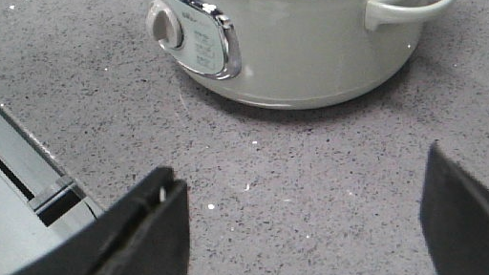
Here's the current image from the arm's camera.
(1) Which direction of camera yaw, right or left, would bring the round knob near (163,26) closer to the middle of the image?
A) left
B) right
Solution: A) left
(2) I want a half-size crop that excludes the round knob near (163,26). Which half do I discard, right or left?
A) right
B) left
Solution: B) left
